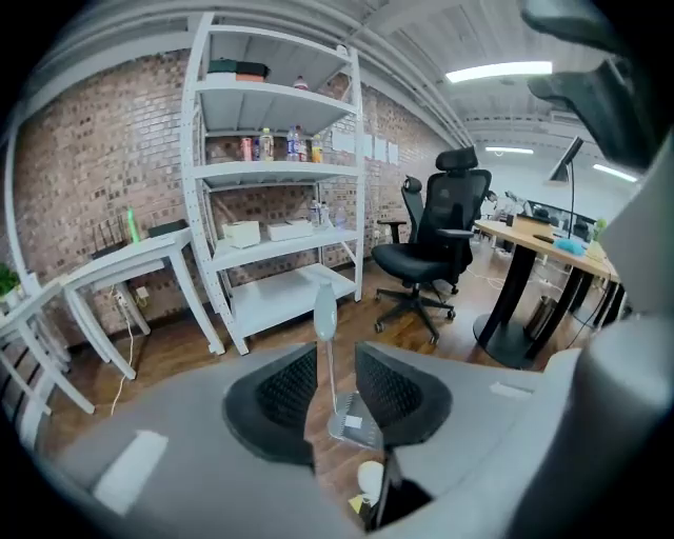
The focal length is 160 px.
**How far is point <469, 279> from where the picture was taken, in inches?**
About 62.6 inches.

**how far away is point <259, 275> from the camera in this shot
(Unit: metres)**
The depth is 1.354 metres.

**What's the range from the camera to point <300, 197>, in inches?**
53.4 inches.

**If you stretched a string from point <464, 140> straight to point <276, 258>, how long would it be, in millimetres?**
Straight line: 5249 millimetres.

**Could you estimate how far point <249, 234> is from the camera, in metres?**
0.747 metres or so.

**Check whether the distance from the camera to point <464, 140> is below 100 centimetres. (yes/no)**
No.

